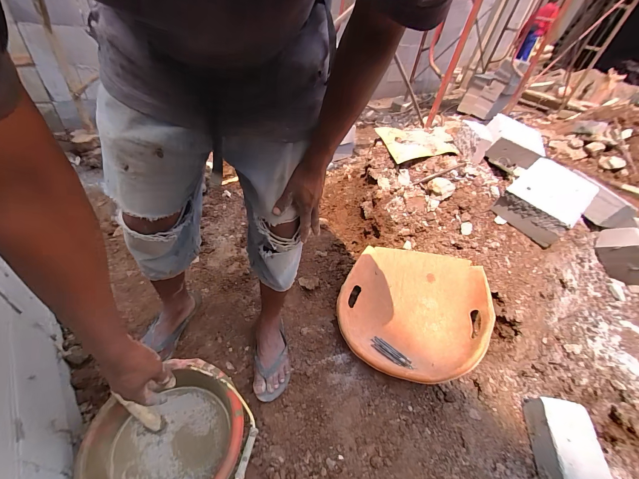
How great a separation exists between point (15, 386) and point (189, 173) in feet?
1.58

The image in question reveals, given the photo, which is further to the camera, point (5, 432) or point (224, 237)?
point (224, 237)

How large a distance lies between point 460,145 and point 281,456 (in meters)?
1.36

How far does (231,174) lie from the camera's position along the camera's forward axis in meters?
1.58

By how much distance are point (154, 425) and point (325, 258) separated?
0.74 meters

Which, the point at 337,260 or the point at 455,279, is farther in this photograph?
the point at 337,260

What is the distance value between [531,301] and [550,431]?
339 millimetres

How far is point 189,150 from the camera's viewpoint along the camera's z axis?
472mm

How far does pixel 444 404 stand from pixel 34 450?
35.96 inches

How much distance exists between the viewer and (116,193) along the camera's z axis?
0.52 meters

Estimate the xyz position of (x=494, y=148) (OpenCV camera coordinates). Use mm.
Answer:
(730, -381, 1165)

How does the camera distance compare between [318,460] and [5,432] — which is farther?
[318,460]

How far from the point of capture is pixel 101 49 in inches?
16.99

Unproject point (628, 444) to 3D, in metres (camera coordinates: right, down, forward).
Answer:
(0.806, 0.535, 0.728)

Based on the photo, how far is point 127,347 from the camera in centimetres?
39.3

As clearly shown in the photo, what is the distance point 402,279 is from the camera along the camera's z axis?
3.152 ft

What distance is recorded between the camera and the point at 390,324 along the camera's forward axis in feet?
3.09

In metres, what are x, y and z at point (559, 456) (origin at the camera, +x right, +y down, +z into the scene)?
(0.568, 0.515, 0.662)

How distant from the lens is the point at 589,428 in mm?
696

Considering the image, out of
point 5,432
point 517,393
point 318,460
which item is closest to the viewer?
point 5,432

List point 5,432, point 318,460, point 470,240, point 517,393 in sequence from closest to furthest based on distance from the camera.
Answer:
point 5,432 < point 318,460 < point 517,393 < point 470,240

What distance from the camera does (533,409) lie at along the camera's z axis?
76.8 cm

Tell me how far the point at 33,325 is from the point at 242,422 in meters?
0.58
